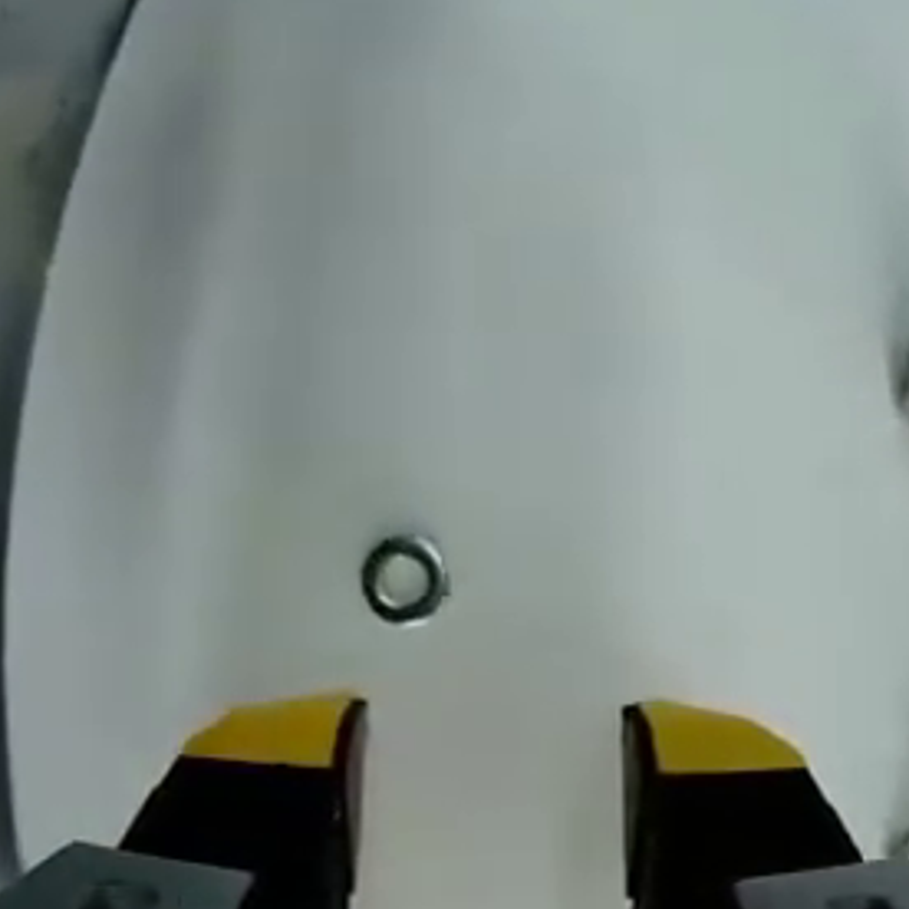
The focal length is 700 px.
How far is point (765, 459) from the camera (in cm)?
15.1
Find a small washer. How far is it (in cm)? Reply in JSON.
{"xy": [400, 574], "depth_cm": 14.9}
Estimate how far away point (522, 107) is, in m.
0.181
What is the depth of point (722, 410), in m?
0.155
